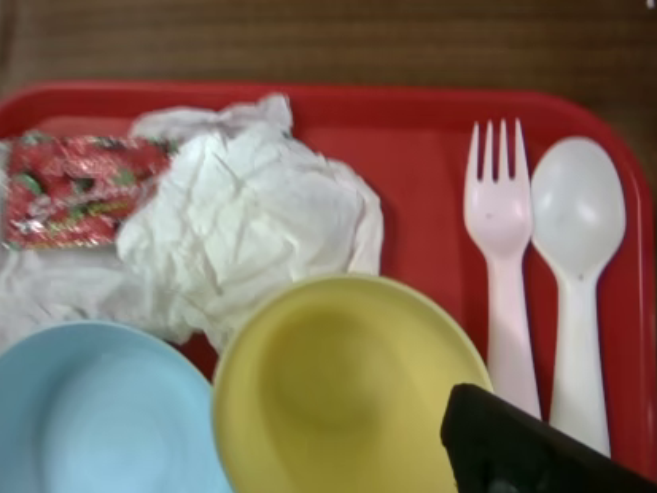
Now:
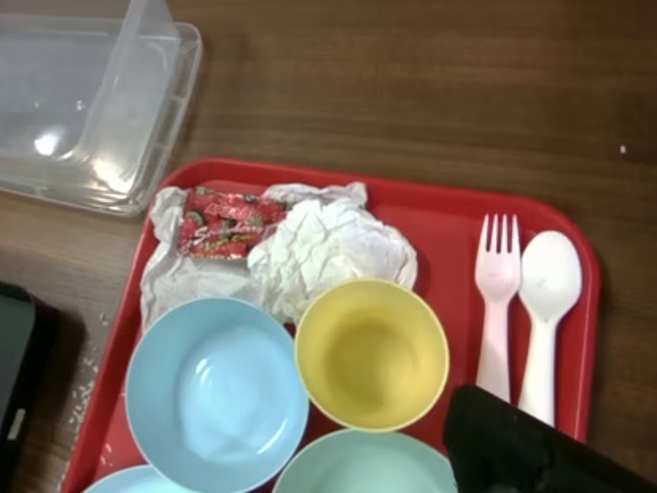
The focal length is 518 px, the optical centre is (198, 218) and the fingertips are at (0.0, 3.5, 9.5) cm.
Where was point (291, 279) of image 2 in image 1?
[192, 266]
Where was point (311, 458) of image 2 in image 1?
out of view
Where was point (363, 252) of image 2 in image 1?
[299, 207]
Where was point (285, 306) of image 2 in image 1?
[188, 311]
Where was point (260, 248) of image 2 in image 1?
[135, 224]
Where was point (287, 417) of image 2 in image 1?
[214, 479]
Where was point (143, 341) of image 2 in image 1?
out of view
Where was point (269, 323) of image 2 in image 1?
[164, 350]
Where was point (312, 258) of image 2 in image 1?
[220, 228]
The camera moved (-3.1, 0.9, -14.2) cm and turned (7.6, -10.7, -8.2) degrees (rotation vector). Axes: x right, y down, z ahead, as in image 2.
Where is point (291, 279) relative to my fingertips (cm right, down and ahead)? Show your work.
Same point in image 1: (192, 266)
Lens distortion: small
Corrected for the turn = (192, 266) rotated by (-7.6, 10.7, 8.2) degrees = (278, 343)
Shift in y = 343 - 279 = 64 px
Pixels from centre = 343 - 218 = 125 px
Depth = (focal length · move down - pixels from centre · move ahead) / shift = (518 · 0.9 - 125 · (-14.2)) / 64 = (466.2 - (-1775)) / 64 = 2241.2 / 64 = 35.0 cm
Right of the camera = (x - centre x) · depth / focal length = (291 - 198) · 35.0 / 518 = 6.3 cm
Down from the camera = (y - centre y) · depth / focal length = (279 - 218) · 35.0 / 518 = 4.1 cm
Offset = (right, down, depth) - fingertips = (6.3, 4.1, 35.0) - (0.0, 3.5, 9.5) = (6.3, 0.6, 25.5) cm
Would closing now pinch that exact spot? no
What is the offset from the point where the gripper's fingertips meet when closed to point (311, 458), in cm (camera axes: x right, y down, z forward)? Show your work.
Same point in image 1: out of view, so can't triangulate
Estimated depth ≈ 30.1 cm
Right of the camera ≈ 6.6 cm
Down from the camera ≈ 14.1 cm
Offset = (right, down, depth) - fingertips = (6.6, 14.1, 30.1) - (0.0, 3.5, 9.5) = (6.6, 10.6, 20.6) cm
Would closing now pinch that exact spot? no
